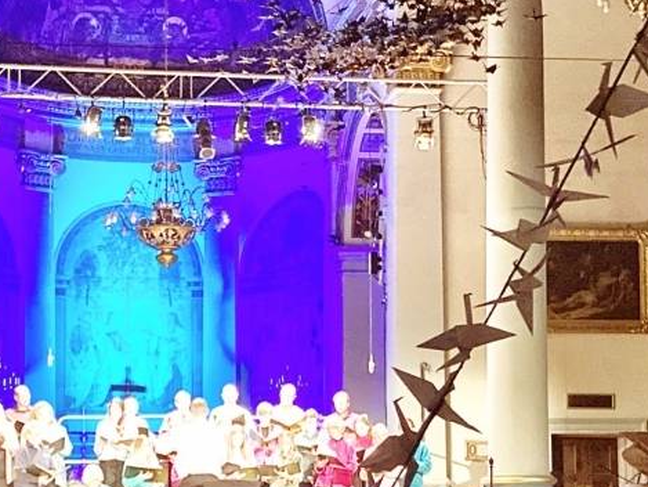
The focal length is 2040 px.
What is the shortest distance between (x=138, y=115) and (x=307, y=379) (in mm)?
5105

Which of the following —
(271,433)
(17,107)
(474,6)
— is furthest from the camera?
(17,107)

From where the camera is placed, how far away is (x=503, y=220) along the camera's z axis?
53.9 feet

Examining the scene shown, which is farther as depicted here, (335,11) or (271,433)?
(335,11)

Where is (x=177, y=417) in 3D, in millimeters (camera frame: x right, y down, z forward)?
(-1487, 1759, 20632)

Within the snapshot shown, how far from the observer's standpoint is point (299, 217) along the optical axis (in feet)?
111

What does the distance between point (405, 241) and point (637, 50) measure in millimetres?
20844

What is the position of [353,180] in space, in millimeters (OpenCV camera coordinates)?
(446, -971, 31474)

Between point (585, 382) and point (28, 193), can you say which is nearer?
point (585, 382)

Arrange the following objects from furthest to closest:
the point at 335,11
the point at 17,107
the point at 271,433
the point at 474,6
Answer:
1. the point at 17,107
2. the point at 335,11
3. the point at 271,433
4. the point at 474,6

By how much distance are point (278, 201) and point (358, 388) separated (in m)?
3.86

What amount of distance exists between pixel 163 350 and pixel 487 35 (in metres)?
16.0

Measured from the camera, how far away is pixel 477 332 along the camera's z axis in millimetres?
1488

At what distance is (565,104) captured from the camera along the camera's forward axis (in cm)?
2201

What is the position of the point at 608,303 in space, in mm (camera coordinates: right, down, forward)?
(3064, 647, 22039)

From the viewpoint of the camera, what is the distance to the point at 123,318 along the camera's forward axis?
3393cm

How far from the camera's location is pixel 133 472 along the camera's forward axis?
20.6 meters

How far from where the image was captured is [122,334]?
3383 centimetres

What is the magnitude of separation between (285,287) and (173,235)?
218 inches

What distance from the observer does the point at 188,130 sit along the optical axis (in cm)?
3319

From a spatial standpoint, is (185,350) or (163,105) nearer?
(163,105)

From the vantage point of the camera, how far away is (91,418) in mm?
32485

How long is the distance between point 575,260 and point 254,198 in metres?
12.6
